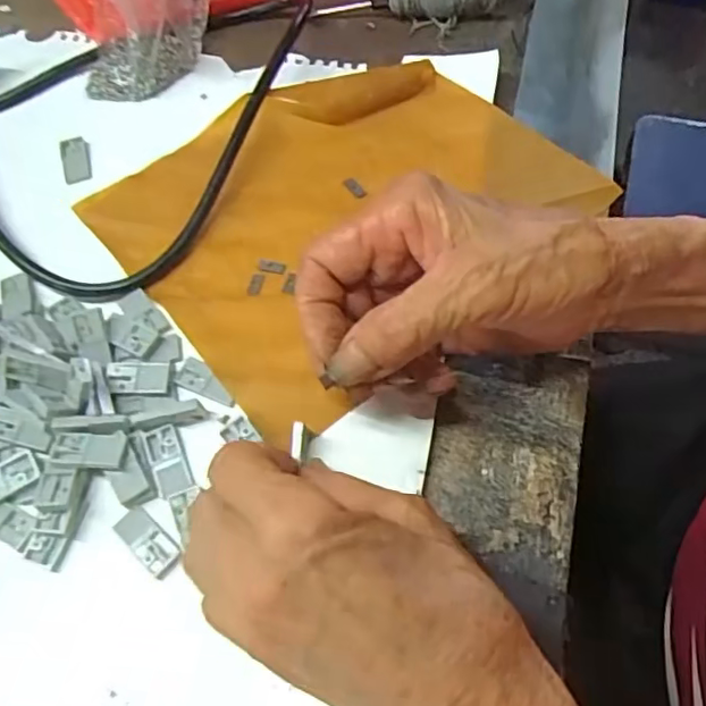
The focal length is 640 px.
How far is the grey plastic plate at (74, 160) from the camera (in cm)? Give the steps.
Endpoints: (72, 138), (80, 182)
True span ≈ 2.4 cm
Span in the image = √((80 - 72)² + (182 - 138)²) = 45 px
Depth = focal length × true span / span in the image = 640 × 2.4 / 45 = 34.1 cm
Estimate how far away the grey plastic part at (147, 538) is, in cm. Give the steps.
Endpoints: (123, 516), (174, 567)
True span ≈ 2.7 cm
Span in the image = √((174 - 123)² + (567 - 516)²) = 72 px
Depth = focal length × true span / span in the image = 640 × 2.7 / 72 = 24.0 cm
